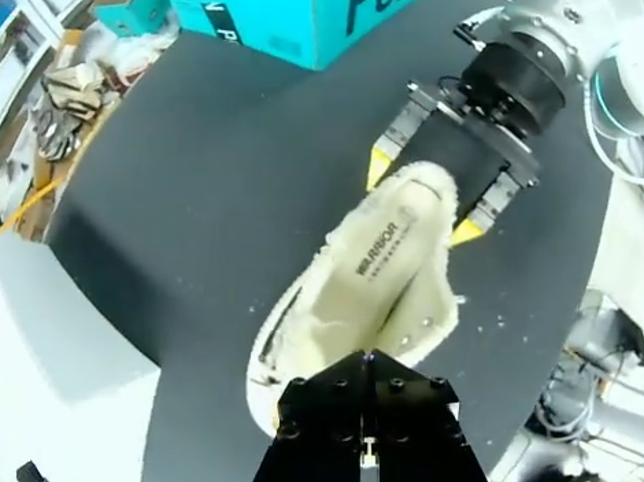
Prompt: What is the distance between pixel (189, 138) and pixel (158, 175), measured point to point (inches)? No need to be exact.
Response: 2 in

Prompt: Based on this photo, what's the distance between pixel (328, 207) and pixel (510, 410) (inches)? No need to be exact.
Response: 12 in

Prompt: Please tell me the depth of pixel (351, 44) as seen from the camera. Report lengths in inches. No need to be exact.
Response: 12 in

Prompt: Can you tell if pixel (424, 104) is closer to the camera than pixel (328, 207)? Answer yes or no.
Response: yes

